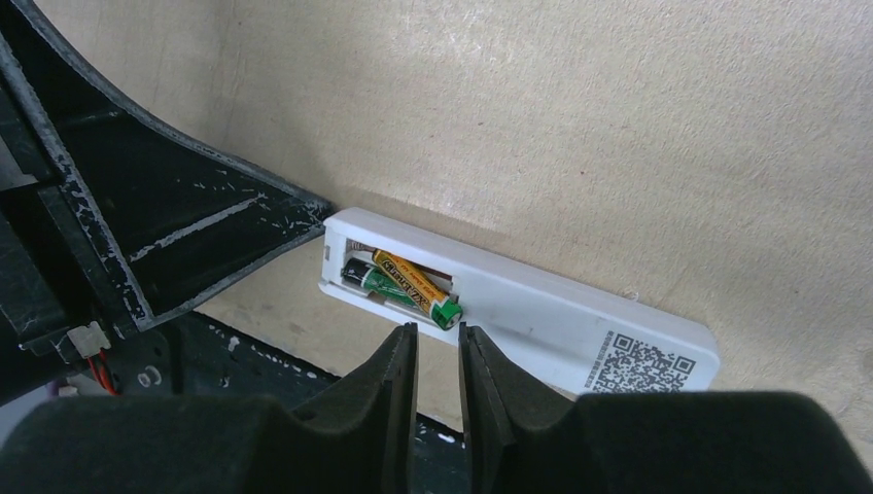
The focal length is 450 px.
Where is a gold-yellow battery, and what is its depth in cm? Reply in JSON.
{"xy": [431, 298], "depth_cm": 16.3}
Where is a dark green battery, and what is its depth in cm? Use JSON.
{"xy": [361, 273], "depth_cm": 18.2}
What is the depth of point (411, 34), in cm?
16.1
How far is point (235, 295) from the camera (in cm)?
24.2
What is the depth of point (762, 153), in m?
0.134
